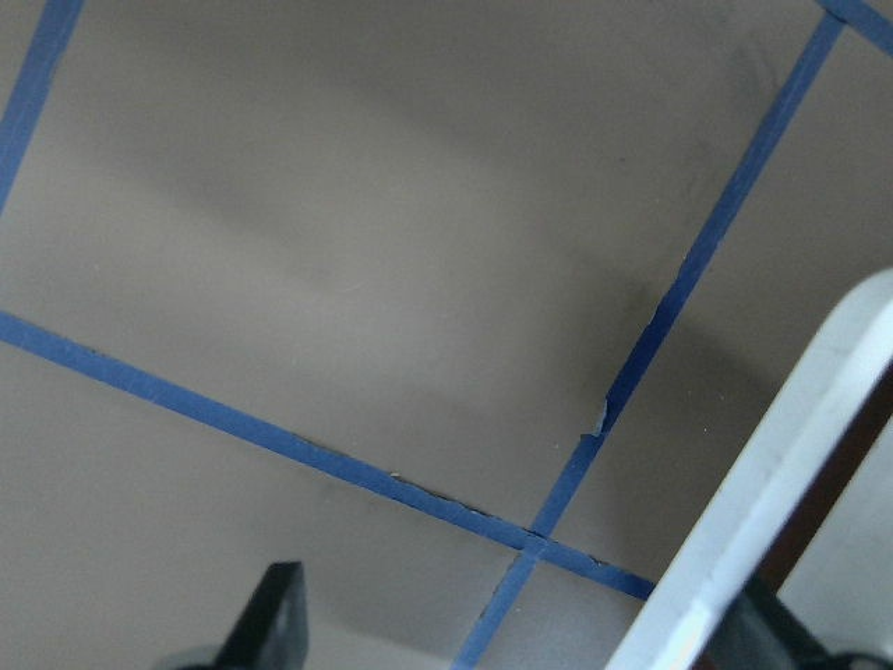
[request] In the wrist view, how should the gripper be shifted to sit in line with the handle @ (782, 476) (centimetres)? Tell me briefly.
[reply] It needs 6.3 centimetres right and 2.9 centimetres up.
